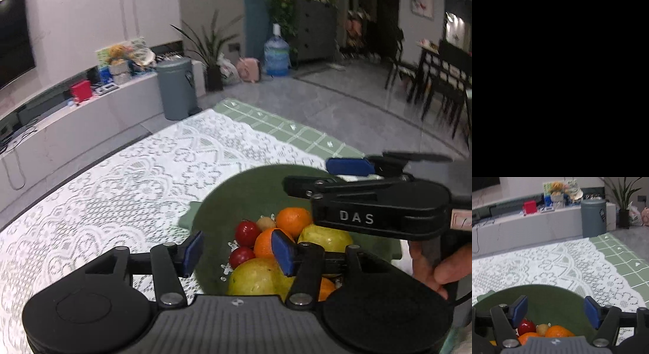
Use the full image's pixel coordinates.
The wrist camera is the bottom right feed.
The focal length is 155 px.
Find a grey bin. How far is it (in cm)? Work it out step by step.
Location: (593, 217)
Edge pixels: (581, 218), (606, 217)
Span in pixels = √((606 - 581)² + (218 - 217)²) = 25 px
True span ≈ 23.9 cm
Depth = focal length · true span / span in pixels = 155 · 23.9 / 25 = 148.2 cm
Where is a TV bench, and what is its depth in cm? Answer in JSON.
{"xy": [497, 230], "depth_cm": 149.7}
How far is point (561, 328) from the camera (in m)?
0.201
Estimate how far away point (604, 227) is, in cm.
142.3
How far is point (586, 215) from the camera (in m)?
1.395
